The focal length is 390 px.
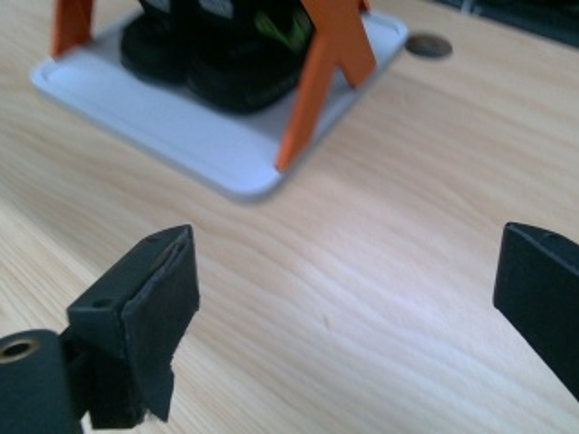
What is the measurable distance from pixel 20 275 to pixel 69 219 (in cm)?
4.3

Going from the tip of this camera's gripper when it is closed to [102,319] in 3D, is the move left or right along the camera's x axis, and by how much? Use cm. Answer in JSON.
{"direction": "left", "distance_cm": 4.5}

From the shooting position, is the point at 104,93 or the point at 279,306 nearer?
the point at 279,306

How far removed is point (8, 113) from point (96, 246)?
6.48 inches

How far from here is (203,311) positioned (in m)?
0.225

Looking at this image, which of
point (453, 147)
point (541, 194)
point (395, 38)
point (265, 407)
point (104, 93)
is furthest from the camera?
point (395, 38)

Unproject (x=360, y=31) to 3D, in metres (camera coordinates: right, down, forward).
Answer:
(0.051, -0.132, 0.277)

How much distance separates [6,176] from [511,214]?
35.2 centimetres

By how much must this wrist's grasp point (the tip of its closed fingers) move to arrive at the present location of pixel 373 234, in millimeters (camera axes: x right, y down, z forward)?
(39, 5, 141)

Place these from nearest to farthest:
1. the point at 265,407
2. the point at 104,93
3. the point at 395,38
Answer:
the point at 265,407 < the point at 104,93 < the point at 395,38

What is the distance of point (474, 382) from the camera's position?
0.198m

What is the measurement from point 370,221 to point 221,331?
0.116m

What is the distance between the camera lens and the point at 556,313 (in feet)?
0.247

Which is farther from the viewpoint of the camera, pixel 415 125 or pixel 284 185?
pixel 415 125

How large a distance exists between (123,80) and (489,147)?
0.304m

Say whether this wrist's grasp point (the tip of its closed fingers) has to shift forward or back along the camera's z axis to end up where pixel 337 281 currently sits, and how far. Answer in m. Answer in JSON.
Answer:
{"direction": "forward", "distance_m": 0.122}

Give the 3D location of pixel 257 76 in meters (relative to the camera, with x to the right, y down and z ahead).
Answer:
(-0.023, -0.106, 0.298)

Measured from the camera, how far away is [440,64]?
1.176ft

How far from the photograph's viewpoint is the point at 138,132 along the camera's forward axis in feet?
0.993

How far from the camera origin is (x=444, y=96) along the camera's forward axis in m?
0.331

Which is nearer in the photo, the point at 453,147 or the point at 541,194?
the point at 541,194

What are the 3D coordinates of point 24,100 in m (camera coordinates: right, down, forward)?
(-0.218, -0.097, 0.336)

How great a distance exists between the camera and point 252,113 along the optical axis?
31.0 cm

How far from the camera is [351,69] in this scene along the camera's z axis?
290 millimetres

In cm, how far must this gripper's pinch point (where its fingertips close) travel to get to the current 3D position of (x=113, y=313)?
6.5

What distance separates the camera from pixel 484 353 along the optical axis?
0.677 ft

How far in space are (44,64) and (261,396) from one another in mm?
329
